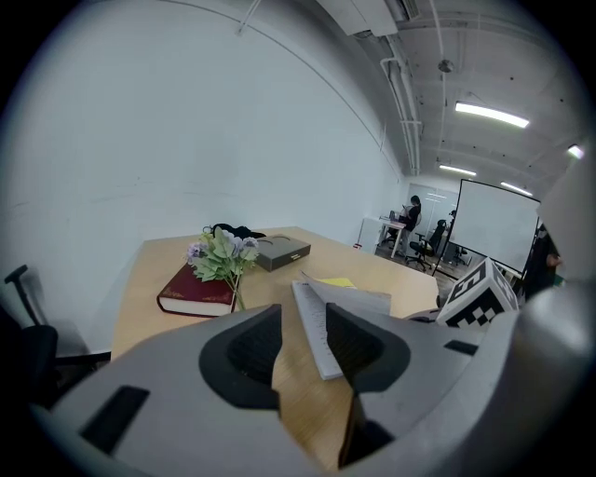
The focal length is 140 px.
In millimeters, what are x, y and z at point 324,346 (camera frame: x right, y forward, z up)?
(41, 209, -193)

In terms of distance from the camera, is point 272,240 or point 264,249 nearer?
point 264,249

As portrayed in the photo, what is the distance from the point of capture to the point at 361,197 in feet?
6.630

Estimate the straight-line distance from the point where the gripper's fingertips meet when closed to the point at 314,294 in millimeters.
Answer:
253

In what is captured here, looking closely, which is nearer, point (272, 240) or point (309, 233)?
point (272, 240)

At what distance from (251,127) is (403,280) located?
1094 millimetres

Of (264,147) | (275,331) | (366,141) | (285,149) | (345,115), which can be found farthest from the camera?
(366,141)

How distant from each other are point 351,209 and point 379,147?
1.436 meters

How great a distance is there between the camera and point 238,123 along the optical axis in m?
0.613

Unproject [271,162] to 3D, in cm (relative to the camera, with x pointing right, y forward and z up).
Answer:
(-19.1, 84.3, 48.1)

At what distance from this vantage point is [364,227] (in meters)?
2.333

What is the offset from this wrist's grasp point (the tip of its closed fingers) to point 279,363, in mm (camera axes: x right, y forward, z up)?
(-41, 66, -148)

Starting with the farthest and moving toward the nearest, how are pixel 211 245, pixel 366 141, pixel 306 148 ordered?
pixel 366 141 → pixel 306 148 → pixel 211 245

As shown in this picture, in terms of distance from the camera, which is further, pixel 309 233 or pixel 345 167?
pixel 345 167

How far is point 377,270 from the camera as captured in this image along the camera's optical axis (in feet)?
1.829

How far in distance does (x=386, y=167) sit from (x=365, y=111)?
1.540m

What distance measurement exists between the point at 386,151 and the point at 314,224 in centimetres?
264.1

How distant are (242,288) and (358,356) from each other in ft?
1.139

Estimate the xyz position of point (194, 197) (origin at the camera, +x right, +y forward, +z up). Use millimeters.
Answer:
(-536, 595, 194)

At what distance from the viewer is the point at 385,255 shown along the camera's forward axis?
3.126 m

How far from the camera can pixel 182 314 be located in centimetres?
21.5

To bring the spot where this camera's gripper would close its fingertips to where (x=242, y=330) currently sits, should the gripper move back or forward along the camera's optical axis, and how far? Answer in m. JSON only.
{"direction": "back", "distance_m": 0.051}

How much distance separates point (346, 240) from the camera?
206.9 centimetres

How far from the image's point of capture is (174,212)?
0.544 meters

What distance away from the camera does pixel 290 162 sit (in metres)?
0.946

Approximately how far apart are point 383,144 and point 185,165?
3096 mm

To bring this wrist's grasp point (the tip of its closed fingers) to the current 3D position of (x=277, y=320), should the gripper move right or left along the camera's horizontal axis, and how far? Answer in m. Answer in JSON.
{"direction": "left", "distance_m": 0.024}
